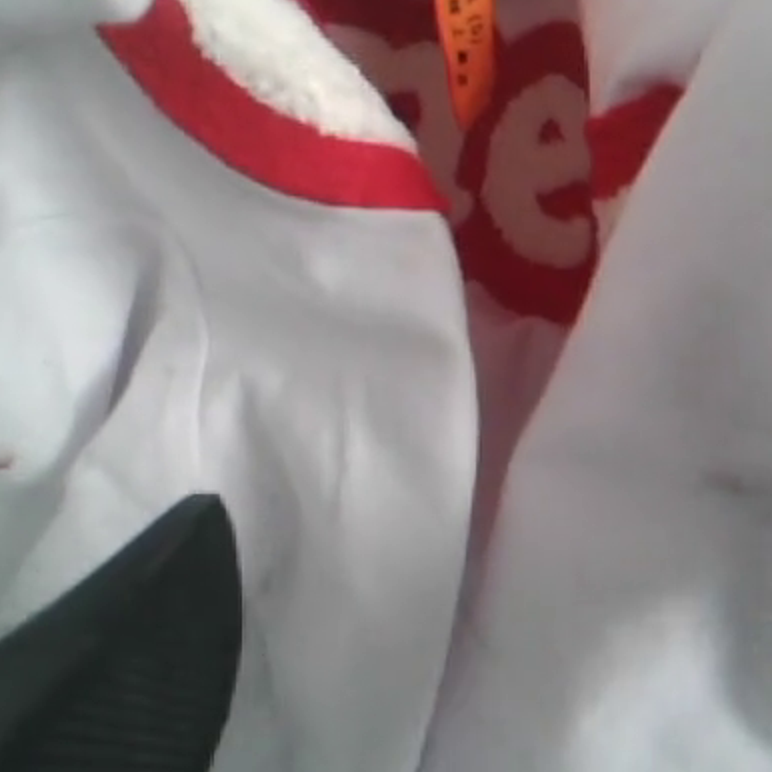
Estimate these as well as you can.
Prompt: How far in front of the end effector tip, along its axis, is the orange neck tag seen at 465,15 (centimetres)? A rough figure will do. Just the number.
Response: 7

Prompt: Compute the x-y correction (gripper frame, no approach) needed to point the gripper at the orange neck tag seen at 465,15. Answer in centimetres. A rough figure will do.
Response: 1 to the left and 6 up

